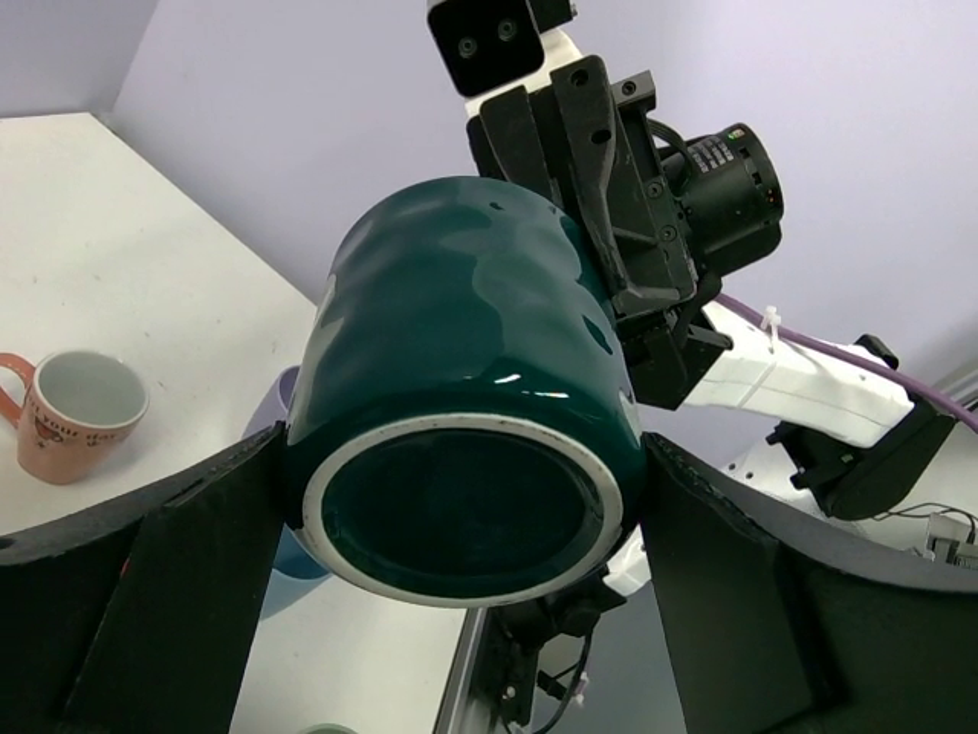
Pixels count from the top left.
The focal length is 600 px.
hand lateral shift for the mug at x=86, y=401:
29 cm to the left
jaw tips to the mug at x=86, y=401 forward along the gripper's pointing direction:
18 cm
